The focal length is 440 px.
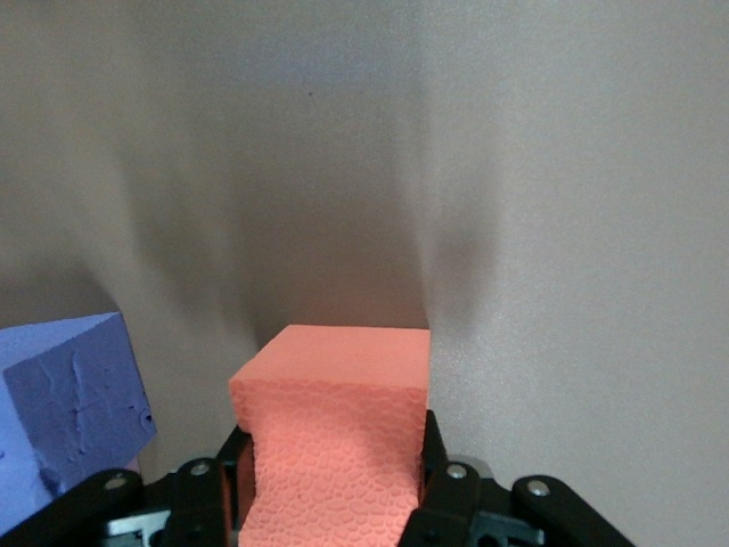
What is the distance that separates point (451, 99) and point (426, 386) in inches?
4.00

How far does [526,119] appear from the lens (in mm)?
158

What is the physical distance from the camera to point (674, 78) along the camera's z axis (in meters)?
0.150

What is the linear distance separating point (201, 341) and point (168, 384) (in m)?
0.028

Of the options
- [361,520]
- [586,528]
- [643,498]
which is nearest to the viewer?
[586,528]

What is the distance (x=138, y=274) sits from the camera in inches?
7.37

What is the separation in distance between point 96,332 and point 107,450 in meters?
0.048

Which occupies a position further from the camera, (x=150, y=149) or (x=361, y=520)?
(x=150, y=149)

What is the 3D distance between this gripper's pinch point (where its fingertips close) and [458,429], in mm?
58

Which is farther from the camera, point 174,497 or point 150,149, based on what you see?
point 150,149

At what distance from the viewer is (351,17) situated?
0.154 metres

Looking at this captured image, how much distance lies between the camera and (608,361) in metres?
0.179

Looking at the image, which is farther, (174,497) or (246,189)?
(246,189)

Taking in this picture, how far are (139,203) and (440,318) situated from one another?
0.131m

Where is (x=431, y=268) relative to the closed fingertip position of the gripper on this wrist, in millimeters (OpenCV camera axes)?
(35, -66, 11)

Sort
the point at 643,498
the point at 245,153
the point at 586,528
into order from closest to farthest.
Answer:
the point at 586,528
the point at 245,153
the point at 643,498

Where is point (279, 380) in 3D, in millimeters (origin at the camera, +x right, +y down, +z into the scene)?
(-26, 30, 130)

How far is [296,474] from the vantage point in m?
0.135

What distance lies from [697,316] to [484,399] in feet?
0.291

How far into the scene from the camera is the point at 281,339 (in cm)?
16.8

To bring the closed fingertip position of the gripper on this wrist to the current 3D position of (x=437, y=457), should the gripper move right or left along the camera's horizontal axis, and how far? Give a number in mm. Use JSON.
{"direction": "right", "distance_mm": 30}

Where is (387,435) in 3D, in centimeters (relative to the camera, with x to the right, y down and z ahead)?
(0.6, 4.6, 12.9)

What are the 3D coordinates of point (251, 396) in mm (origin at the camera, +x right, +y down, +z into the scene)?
(-35, 35, 132)

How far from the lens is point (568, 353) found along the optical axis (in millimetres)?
180

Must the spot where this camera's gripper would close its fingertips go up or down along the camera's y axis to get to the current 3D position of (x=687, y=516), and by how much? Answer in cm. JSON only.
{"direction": "down", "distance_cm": 4.3}

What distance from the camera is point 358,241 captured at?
175 millimetres

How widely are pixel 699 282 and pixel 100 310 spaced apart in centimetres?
24.7
